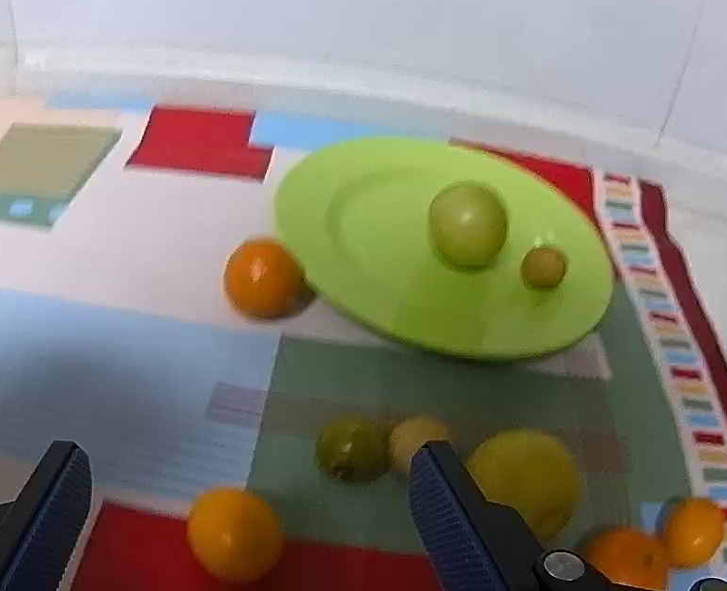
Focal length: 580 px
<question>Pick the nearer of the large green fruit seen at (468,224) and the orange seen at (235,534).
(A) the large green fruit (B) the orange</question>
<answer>B</answer>
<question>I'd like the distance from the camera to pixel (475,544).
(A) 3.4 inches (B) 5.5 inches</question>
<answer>A</answer>
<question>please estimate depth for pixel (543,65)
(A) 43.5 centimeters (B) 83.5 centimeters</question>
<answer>A</answer>
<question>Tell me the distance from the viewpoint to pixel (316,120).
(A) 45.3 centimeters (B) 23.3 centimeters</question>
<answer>A</answer>
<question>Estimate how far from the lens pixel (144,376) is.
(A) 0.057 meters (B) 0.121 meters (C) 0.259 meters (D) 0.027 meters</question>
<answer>C</answer>
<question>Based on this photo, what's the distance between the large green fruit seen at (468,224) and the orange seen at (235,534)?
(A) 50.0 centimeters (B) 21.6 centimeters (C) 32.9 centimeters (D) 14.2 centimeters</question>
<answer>B</answer>
